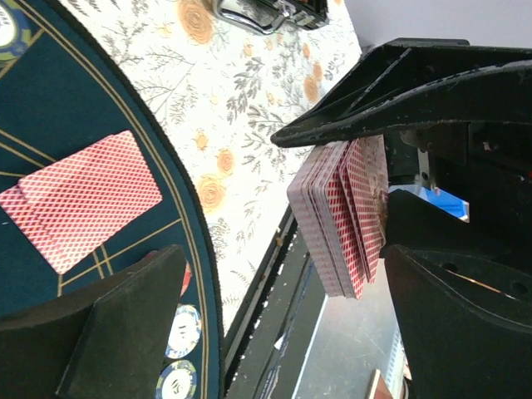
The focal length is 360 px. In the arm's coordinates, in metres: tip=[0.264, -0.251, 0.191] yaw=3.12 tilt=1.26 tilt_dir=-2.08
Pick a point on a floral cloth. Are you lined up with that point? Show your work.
Floral cloth: pixel (227, 82)
Where the gripper would land if lowered vertically: (81, 247)
Offset right in the picture ~ 0.139 m
Offset up in the picture ~ 0.176 m
Picture right, in the arm's axes = (cos(yaw), sin(yaw)) = (cos(3.12), sin(3.12)) = (-1.000, 0.022)
Picture up, in the arm's axes = (-sin(yaw), cos(yaw)) = (-0.022, -1.000)
Move = offset right * picture right + offset up * picture up = 0.139 * (-1.000, 0.022) + 0.176 * (-0.022, -1.000) = (-0.143, -0.173) m
New position = tip + move = (0.264, -0.251) + (-0.143, -0.173) = (0.121, -0.424) m
Length of the move = sqrt((-0.143)**2 + (-0.173)**2) = 0.224 m
Lined up (within 0.02 m)? 0.224 >= 0.02, so no
